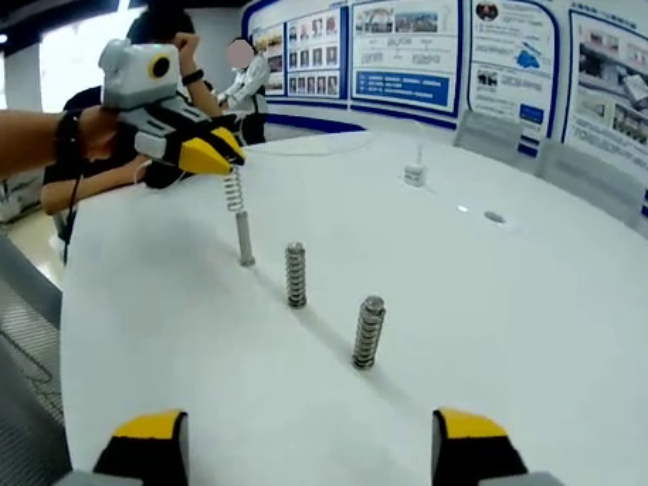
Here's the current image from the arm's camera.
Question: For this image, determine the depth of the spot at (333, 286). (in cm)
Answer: approximately 27.7 centimeters

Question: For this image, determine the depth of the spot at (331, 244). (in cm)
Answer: approximately 34.5 centimeters

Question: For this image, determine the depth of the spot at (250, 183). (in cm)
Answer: approximately 53.5 centimeters

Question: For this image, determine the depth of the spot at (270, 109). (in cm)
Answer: approximately 395.9 centimeters

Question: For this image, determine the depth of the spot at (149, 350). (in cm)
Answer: approximately 19.8 centimeters

